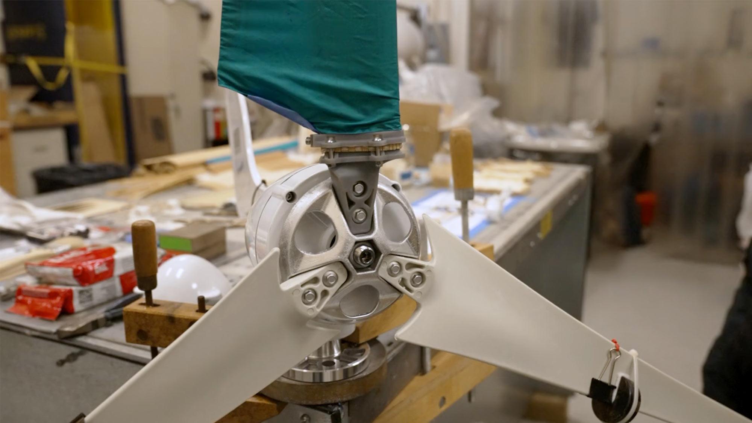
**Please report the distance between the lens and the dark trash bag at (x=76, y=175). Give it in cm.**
282.9 centimeters

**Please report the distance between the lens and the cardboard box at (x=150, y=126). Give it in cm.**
424.6 centimeters

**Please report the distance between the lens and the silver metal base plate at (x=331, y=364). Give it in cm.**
104.0 centimeters

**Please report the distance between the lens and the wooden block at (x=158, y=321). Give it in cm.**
108.2 centimeters

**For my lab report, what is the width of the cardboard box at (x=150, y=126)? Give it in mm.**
201 millimeters

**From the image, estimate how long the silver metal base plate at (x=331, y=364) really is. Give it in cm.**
11.5 centimeters

